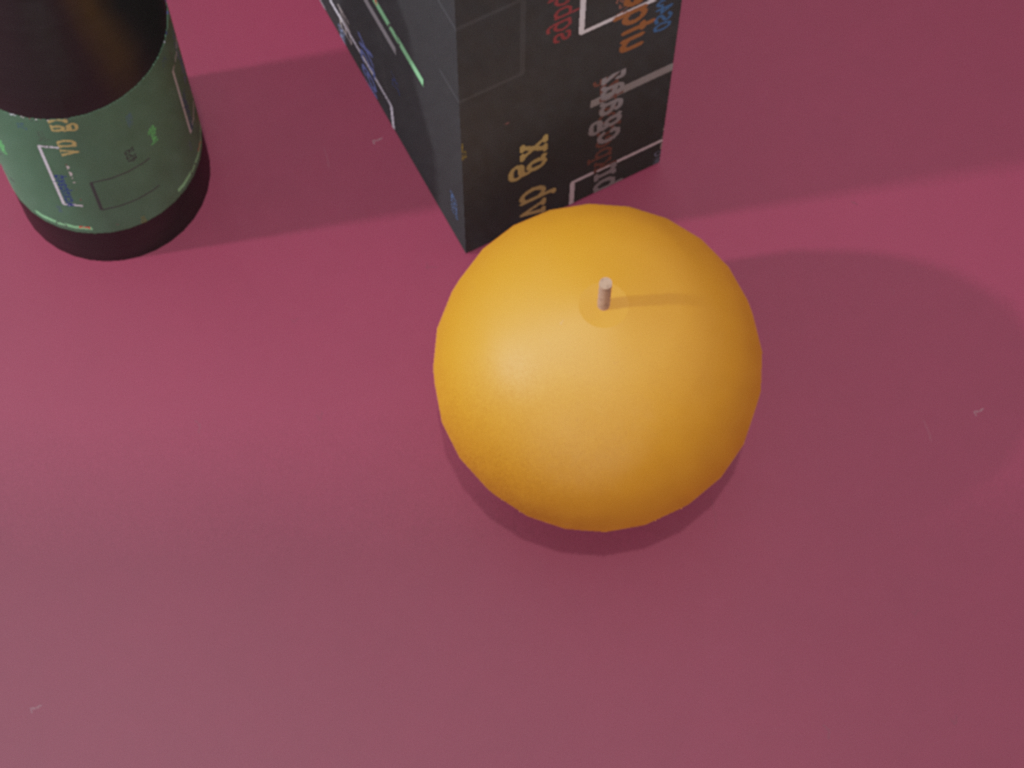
The camera sees the spot at [165, 624] at a depth of 45.1 centimeters.
Measured from the camera, the spot at [646, 70] is 44.8 centimeters away.
The picture puts the spot at [642, 452] at a depth of 41.0 centimeters.
